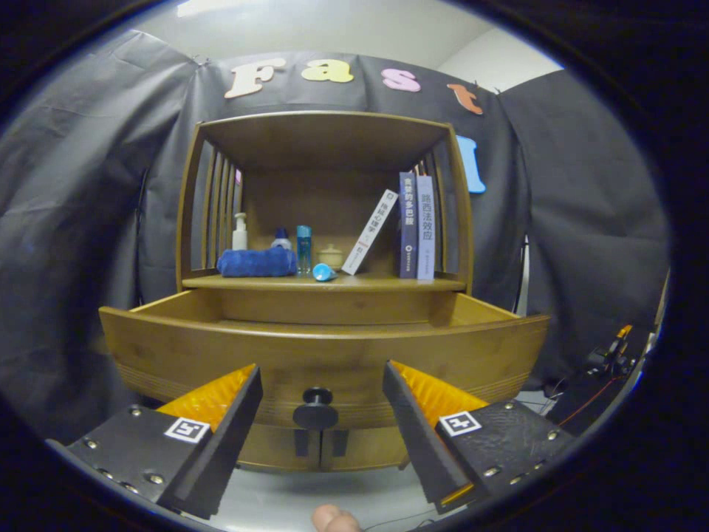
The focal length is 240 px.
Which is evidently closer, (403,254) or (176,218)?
(403,254)

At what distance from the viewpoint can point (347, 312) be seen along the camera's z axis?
51.8 cm

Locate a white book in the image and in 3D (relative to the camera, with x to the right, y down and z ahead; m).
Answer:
[370,231], at (0.040, -0.095, 0.580)

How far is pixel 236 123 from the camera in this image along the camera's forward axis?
382 millimetres

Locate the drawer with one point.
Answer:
(324,355)

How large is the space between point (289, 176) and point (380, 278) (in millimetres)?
495

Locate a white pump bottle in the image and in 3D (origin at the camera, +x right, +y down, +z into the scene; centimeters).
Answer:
(239, 231), at (-31.6, -11.4, 61.4)

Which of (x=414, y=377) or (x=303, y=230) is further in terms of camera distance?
(x=303, y=230)

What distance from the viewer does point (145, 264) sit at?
0.584 m

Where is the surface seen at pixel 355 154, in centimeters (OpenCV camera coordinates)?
(1.3, -35.7, 60.8)

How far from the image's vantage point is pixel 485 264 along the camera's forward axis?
2.928ft

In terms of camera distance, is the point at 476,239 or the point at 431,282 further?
the point at 476,239

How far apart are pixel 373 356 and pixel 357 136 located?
1.777ft

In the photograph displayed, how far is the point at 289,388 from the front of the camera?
16.6 cm

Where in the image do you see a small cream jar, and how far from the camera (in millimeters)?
(330, 255), 640 millimeters

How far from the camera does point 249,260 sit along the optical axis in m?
0.463

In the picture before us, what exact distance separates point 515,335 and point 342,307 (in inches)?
14.74

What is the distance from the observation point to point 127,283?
518 millimetres

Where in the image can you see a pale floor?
(317, 495)

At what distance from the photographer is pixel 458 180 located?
431mm

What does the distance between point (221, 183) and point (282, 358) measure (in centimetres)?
55.3

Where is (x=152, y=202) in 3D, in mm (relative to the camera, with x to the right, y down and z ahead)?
(-679, -269, 587)

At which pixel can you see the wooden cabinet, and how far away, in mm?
(324,141), 522 mm
